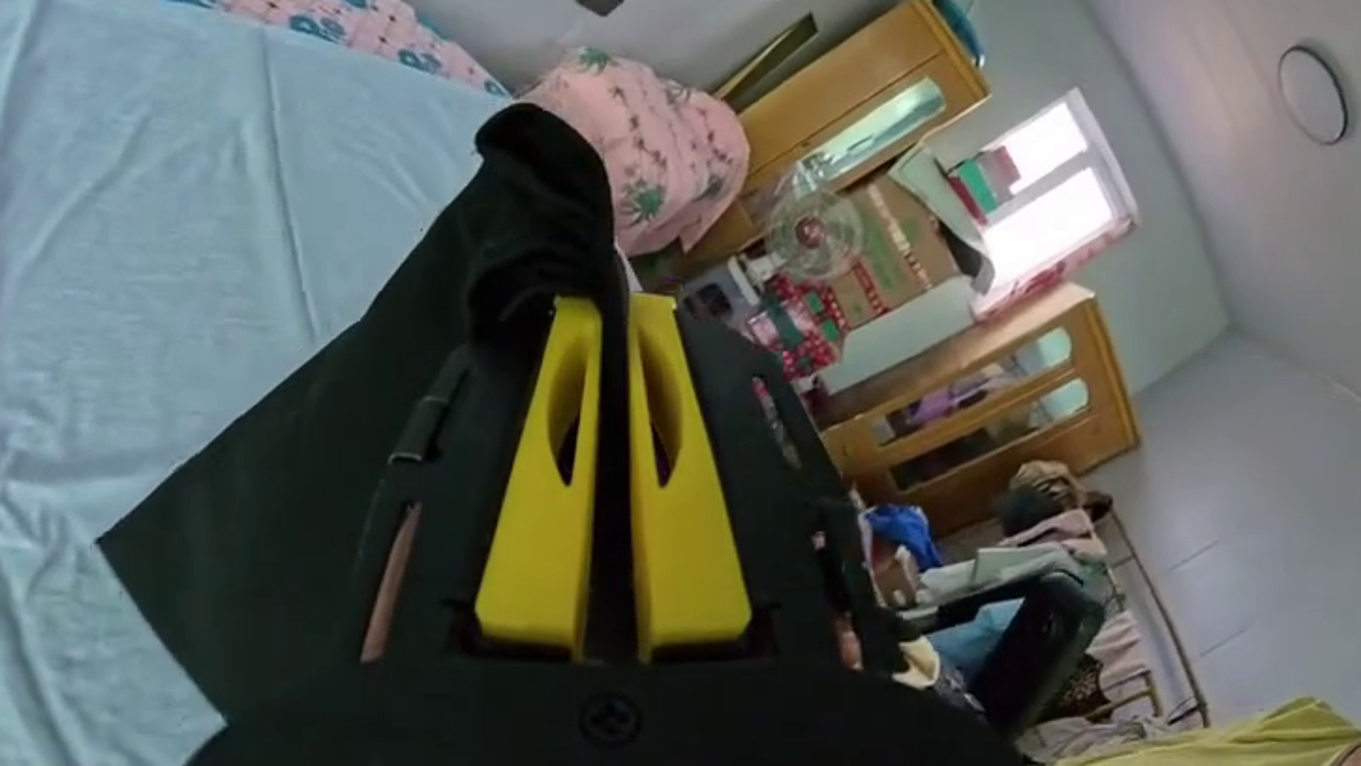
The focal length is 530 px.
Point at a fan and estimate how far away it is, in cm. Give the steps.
Pixel: (811, 231)
Endpoints: (773, 261), (843, 197)
Apparent size = sqrt((843 - 773)**2 + (261 - 197)**2) = 95 px
Physical size ~ 46.1 cm
Distance from the camera = focal length * physical size / apparent size = 530 * 46.1 / 95 = 257.2 cm
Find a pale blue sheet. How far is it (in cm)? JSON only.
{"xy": [181, 250], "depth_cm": 41.8}
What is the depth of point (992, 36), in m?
2.511
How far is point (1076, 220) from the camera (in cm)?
258.2
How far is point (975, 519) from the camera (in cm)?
264.0
